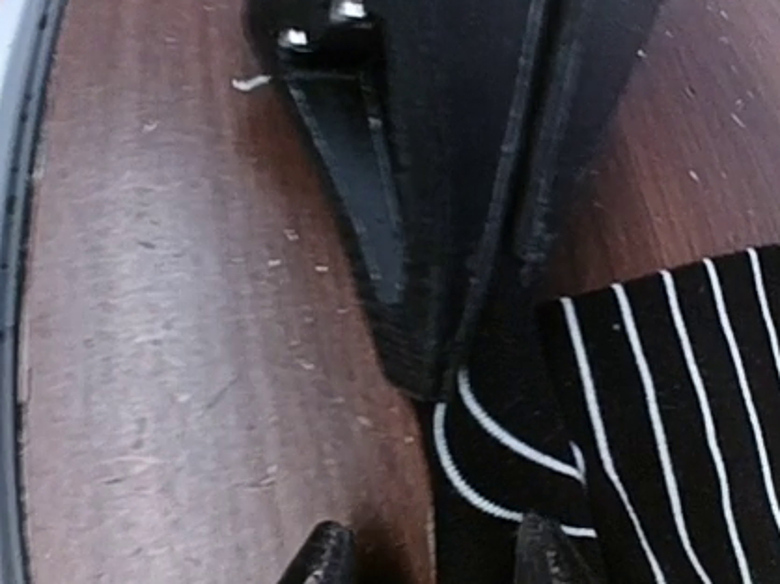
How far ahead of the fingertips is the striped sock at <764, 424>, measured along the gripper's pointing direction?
2.5 cm
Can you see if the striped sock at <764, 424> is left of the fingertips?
no
